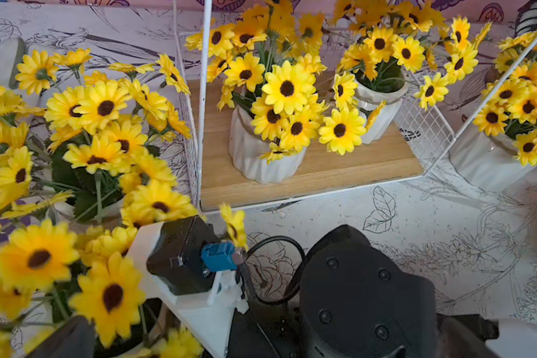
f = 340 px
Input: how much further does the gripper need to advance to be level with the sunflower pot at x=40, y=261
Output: 7.4 cm
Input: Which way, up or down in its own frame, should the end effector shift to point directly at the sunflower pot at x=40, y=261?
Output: Down
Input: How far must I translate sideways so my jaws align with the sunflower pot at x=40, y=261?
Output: Left 11.9 cm
